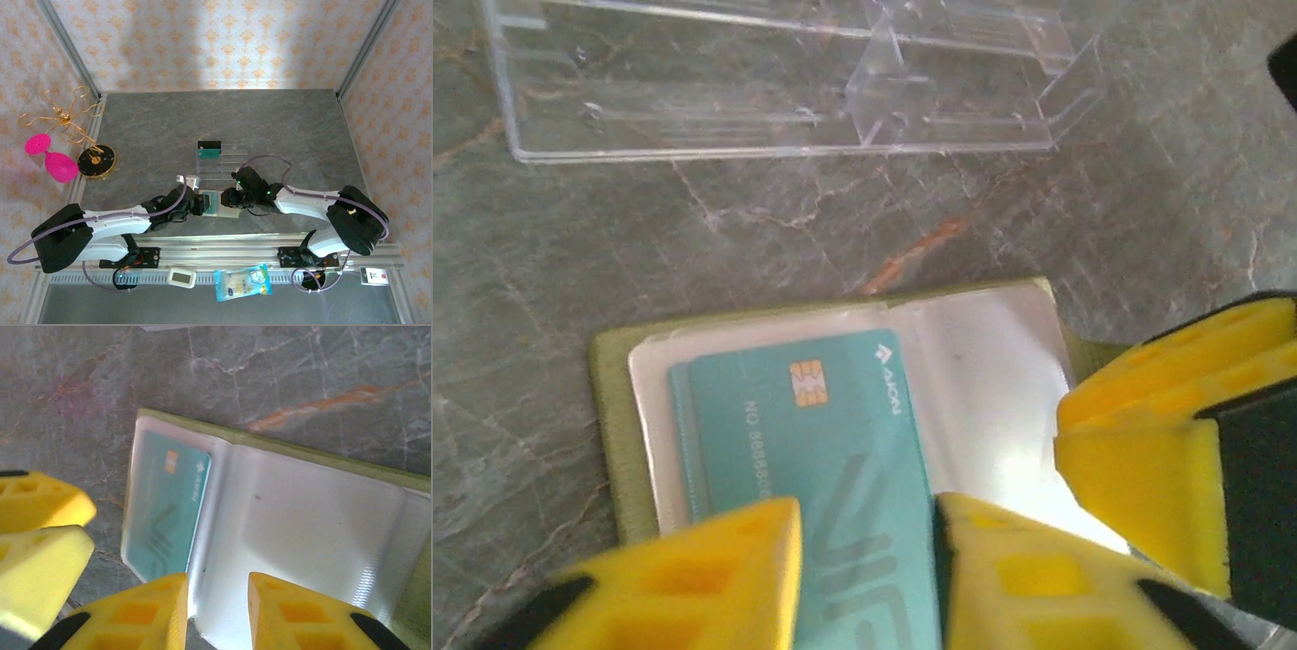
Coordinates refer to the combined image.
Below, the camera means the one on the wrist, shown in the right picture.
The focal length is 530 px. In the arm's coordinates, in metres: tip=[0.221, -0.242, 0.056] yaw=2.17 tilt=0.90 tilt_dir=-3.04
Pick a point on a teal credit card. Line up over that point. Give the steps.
Teal credit card: pixel (824, 433)
Where the gripper would land: (769, 515)
Gap right in the image ≈ 0.009 m
Gap up in the image ≈ 0.019 m
Image right, in the arm's axes = (cos(yaw), sin(yaw)) = (cos(2.17), sin(2.17)) = (-0.564, 0.826)
Image up, in the arm's axes = (-sin(yaw), cos(yaw)) = (-0.826, -0.564)
Move = gap right * image right + gap up * image up = 0.009 * (-0.564, 0.826) + 0.019 * (-0.826, -0.564) = (-0.021, -0.003) m
Goal = tip + move = (0.221, -0.242) + (-0.021, -0.003) = (0.200, -0.245) m
Distance to move = sqrt((-0.021)^2 + (-0.003)^2) = 0.021 m
Lined up before the move (within 0.02 m)? 0.021 >= 0.02, so no
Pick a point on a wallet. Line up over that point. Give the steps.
Wallet: pixel (993, 393)
Where the gripper would land: (769, 515)
Gap right in the image ≈ 0.067 m
Gap up in the image ≈ 0.034 m
Image right, in the arm's axes = (cos(yaw), sin(yaw)) = (cos(2.17), sin(2.17)) = (-0.564, 0.826)
Image up, in the arm's axes = (-sin(yaw), cos(yaw)) = (-0.826, -0.564)
Move = gap right * image right + gap up * image up = 0.067 * (-0.564, 0.826) + 0.034 * (-0.826, -0.564) = (-0.066, 0.036) m
Goal = tip + move = (0.221, -0.242) + (-0.066, 0.036) = (0.155, -0.206) m
Distance to move = sqrt((-0.066)^2 + 0.036^2) = 0.075 m
Lined up before the move (within 0.02 m)? 0.075 >= 0.02, so no
